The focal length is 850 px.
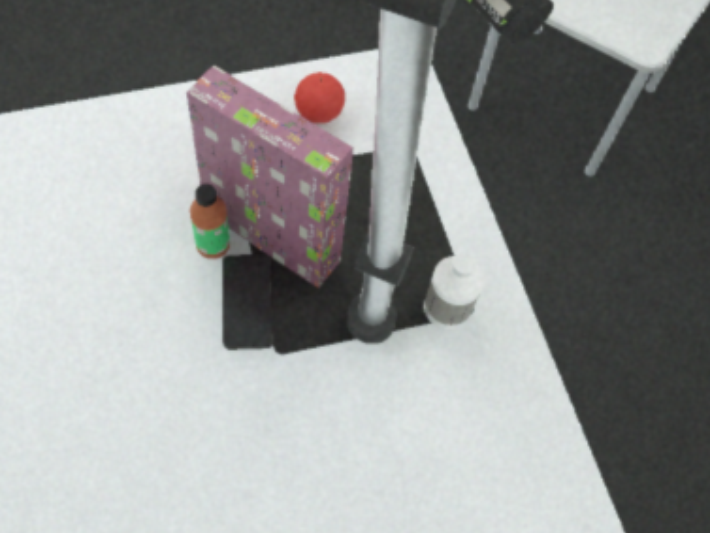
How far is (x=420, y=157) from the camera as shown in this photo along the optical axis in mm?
1381

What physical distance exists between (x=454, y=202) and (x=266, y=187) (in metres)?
0.358

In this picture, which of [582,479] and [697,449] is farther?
[697,449]

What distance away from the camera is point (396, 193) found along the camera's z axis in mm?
830

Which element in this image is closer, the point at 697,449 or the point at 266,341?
the point at 266,341

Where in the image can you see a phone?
(247, 302)

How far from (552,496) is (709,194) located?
60.95 inches

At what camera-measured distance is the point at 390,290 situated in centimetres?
111.4

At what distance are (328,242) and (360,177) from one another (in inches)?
8.76

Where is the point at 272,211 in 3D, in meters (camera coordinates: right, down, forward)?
(-0.113, -0.075, 1.156)

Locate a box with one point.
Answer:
(272, 174)

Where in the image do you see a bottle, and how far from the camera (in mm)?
[209,223], 1178 mm

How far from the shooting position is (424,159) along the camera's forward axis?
1.380 m

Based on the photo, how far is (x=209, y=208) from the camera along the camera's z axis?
116.3cm

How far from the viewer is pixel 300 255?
120.7cm

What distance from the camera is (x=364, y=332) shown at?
3.906 feet

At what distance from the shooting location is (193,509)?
1.095m

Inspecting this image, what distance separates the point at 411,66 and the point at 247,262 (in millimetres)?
683

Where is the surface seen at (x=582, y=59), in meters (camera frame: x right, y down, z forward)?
(0.691, -0.632, 2.632)
